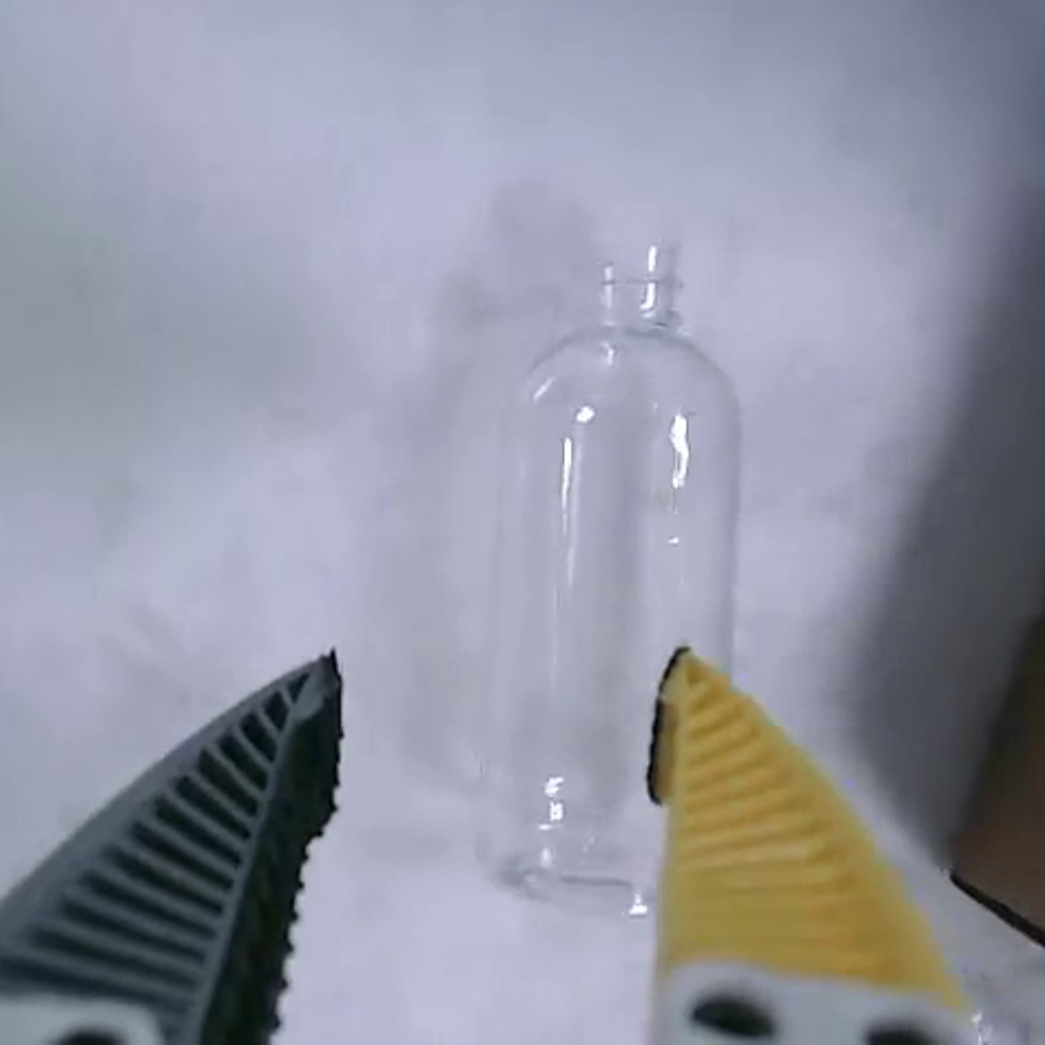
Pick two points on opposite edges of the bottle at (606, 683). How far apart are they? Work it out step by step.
Real size ≈ 12.5 cm
Opposite edges: (590, 908), (635, 279)
Size in the image = √((635 - 590)² + (908 - 279)²) = 631 px
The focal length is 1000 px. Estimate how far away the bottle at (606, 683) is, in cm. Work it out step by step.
Depth = focal length · real size / size in the image = 1000 · 12.5 / 631 = 19.8 cm
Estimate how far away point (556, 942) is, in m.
0.20
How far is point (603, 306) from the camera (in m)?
0.20
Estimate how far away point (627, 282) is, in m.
0.20
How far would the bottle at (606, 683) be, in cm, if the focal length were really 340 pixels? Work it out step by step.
Depth = focal length · real size / size in the image = 340 · 12.5 / 631 = 6.7 cm
